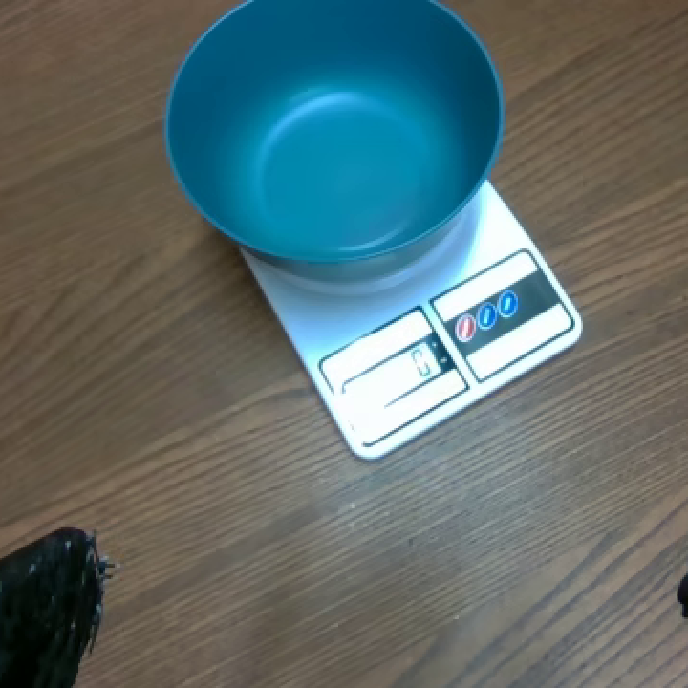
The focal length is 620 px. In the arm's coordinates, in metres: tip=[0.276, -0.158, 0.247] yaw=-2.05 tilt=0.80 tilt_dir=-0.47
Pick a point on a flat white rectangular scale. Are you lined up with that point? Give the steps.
Flat white rectangular scale: pixel (419, 354)
Where the gripper would land if it went straight down: (400, 567)
Error right in the picture ~ 0.009 m
Error up in the picture ~ 0.113 m
Picture right, in the arm's axes = (cos(yaw), sin(yaw)) = (cos(-2.05), sin(-2.05)) = (-0.461, -0.887)
Picture up, in the arm's axes = (-sin(yaw), cos(yaw)) = (0.887, -0.461)
Move = error right * picture right + error up * picture up = 0.009 * (-0.461, -0.887) + 0.113 * (0.887, -0.461) = (0.096, -0.060) m
New position = tip + move = (0.276, -0.158) + (0.096, -0.060) = (0.372, -0.218) m
Length of the move = sqrt(0.096**2 + (-0.060)**2) = 0.113 m
Lined up (within 0.02 m)? 0.113 >= 0.02, so no
